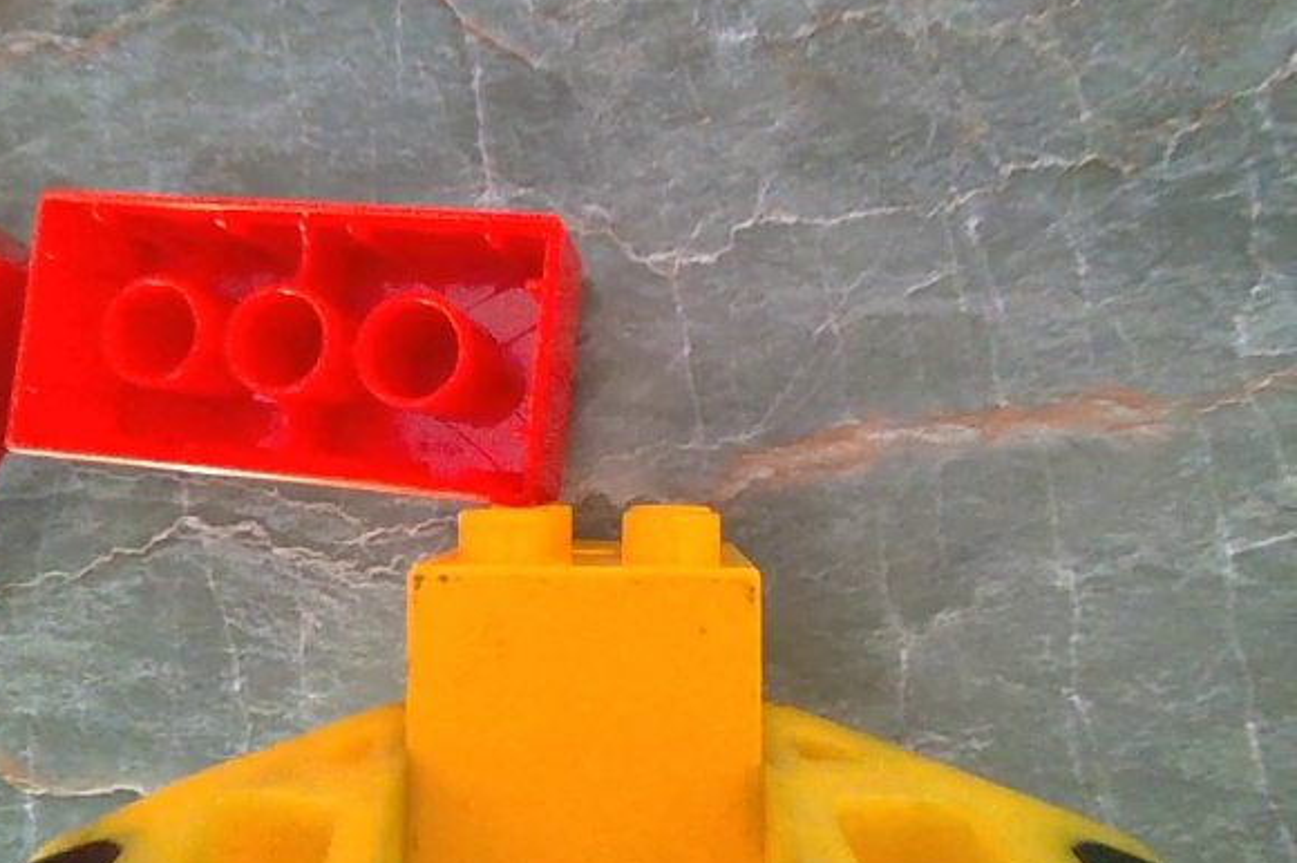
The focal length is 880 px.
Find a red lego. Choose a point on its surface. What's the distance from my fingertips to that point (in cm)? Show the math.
Where the fingertips would meet: at (594, 750), depth: about 9.3 cm
Red lego: at (300, 340), depth: about 10.4 cm
Forward = object depth - fingertip depth = 10.4 - 9.3 = 1.1 cm
Right of the fingertips: about -3.5 cm
Down from the fingertips: about -4.5 cm
Total distance = sqrt(forward^2 + right^2 + down^2) = sqrt(1.1^2 + (-3.5)^2 + (-4.5)^2) = 5.8 cm
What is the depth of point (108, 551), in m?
0.12
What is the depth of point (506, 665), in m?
0.08
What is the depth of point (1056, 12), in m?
0.11
